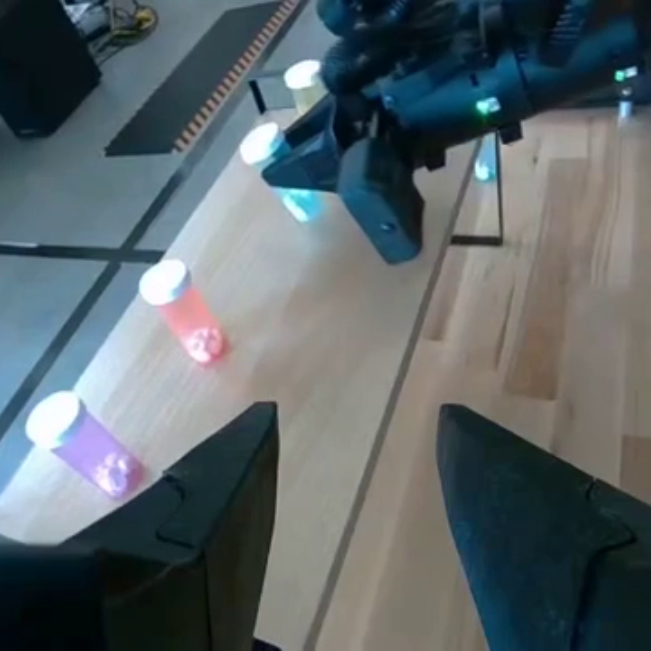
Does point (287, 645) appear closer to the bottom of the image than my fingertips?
yes
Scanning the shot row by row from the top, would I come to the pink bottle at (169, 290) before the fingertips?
yes
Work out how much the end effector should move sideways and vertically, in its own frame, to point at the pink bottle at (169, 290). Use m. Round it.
left 0.09 meters, then down 0.03 meters
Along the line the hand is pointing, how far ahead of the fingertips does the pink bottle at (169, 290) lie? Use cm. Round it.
19 centimeters
